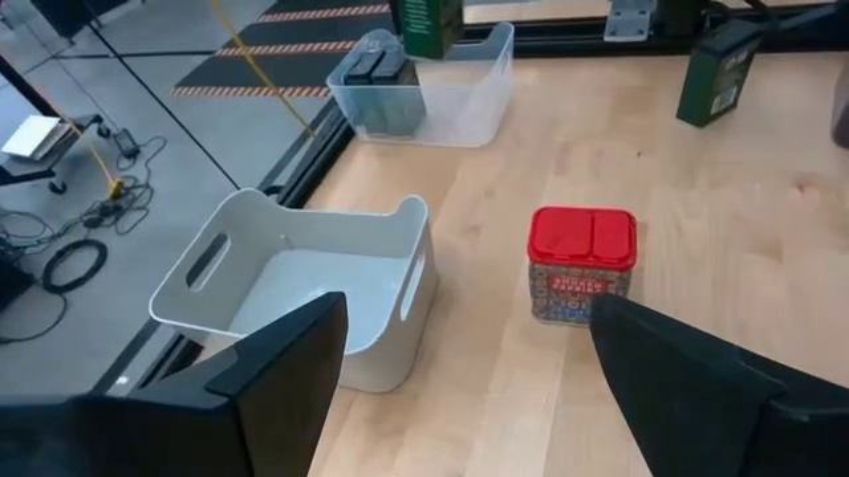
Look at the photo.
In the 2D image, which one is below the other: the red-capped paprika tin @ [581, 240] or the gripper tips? The gripper tips.
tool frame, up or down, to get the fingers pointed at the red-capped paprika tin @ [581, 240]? Down.
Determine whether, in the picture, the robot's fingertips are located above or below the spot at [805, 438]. Above.
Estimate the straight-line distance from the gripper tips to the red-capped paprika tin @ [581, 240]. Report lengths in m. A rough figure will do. 0.18 m.
